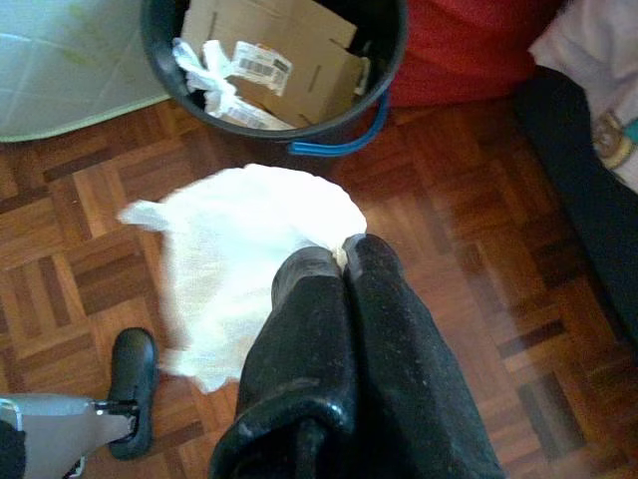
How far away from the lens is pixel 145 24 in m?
0.44

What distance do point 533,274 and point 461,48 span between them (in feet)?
1.30

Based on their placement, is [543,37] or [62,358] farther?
[62,358]

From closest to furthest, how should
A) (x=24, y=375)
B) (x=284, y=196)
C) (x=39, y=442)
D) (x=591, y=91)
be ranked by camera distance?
(x=284, y=196)
(x=39, y=442)
(x=591, y=91)
(x=24, y=375)

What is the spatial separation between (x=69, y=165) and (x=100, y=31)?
258 mm

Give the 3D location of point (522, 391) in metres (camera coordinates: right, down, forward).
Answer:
(0.349, 0.262, 0.671)

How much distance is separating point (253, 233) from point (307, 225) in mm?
18

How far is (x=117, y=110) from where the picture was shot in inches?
27.59

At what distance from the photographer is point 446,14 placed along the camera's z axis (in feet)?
1.68

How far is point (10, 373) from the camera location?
65.4 centimetres

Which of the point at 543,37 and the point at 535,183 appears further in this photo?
the point at 535,183

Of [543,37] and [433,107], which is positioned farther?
[433,107]

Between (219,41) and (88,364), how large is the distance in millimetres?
549

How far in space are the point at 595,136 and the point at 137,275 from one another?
2.297 ft

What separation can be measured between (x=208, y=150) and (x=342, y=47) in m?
0.31

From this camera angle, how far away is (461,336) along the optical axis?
680 mm

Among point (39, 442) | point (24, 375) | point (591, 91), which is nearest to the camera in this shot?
point (39, 442)

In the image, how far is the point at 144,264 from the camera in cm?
67.6

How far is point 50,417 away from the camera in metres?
0.39

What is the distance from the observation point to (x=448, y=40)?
553mm

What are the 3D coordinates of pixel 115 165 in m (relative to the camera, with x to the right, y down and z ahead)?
(-0.351, -0.125, 0.692)

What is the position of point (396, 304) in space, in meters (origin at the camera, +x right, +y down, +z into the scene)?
(0.013, 0.011, 0.065)

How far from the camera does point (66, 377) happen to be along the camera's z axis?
65.6cm
